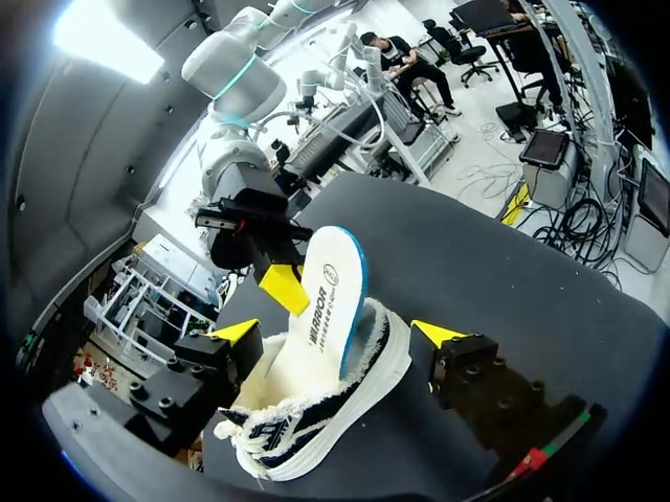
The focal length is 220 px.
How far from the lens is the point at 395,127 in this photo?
159.0cm

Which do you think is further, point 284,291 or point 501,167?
point 501,167

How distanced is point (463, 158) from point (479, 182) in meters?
0.366

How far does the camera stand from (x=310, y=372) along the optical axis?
0.149m

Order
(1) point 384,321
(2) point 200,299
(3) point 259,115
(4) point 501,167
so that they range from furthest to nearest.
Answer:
(2) point 200,299 → (4) point 501,167 → (3) point 259,115 → (1) point 384,321

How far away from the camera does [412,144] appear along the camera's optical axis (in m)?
1.465

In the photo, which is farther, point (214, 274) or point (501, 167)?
point (214, 274)

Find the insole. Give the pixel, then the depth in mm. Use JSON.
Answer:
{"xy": [328, 297], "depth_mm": 144}

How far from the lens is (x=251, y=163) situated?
0.254 metres

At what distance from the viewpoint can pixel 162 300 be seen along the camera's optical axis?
275.4cm

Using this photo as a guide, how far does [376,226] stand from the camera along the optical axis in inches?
12.98

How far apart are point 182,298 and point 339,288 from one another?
162.71 inches

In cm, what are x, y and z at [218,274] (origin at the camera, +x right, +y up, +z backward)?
(-243.2, -58.9, -404.7)

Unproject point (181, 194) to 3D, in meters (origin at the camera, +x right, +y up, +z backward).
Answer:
(-3.315, 1.107, -3.782)

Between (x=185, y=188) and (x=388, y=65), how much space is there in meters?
4.344

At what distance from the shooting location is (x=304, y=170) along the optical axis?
47.35 inches

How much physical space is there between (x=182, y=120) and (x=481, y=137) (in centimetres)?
484.0

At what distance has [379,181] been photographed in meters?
0.415
